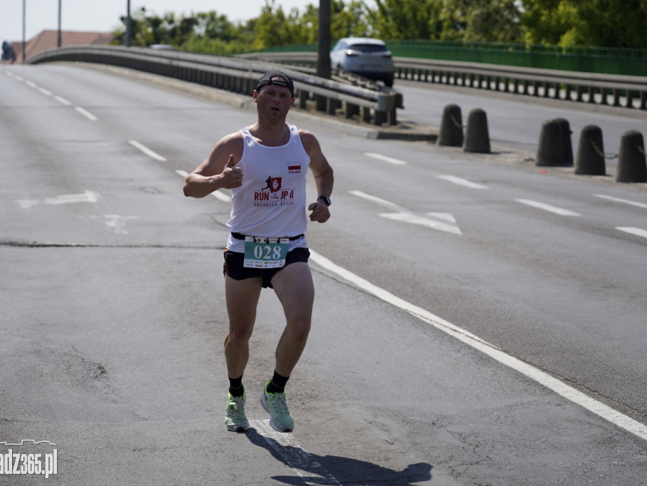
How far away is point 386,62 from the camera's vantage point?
129 ft

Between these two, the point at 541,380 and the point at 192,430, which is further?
the point at 541,380

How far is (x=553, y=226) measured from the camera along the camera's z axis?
501 inches

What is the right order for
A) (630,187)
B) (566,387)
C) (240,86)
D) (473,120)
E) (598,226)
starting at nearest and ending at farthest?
(566,387), (598,226), (630,187), (473,120), (240,86)

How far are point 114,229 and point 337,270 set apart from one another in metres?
3.25

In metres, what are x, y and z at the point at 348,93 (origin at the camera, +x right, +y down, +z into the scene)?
(0.65, -3.90, 25.86)

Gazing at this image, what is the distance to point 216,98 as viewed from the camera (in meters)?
32.0

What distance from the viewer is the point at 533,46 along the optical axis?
48.3 m

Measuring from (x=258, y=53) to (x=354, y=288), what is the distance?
5923 cm

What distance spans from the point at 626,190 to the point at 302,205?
39.0 ft

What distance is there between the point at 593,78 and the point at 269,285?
29.9 meters

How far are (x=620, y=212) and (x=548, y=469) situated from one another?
9.57m

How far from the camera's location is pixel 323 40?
2691cm

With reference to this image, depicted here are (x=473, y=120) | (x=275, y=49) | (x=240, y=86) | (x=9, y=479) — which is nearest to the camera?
(x=9, y=479)

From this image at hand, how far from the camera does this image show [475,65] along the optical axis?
40.8m

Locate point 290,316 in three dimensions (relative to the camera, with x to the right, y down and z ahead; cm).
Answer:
(-18, 40, 538)

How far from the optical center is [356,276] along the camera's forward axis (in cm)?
963

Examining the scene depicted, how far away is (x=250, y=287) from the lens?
5471 mm

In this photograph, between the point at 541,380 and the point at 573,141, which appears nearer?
the point at 541,380

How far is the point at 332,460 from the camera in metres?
5.15

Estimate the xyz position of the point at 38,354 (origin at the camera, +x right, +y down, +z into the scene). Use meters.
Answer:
(-2.00, 0.78, 6.89)

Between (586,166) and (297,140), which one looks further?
(586,166)

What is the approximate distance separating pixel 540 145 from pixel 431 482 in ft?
50.0
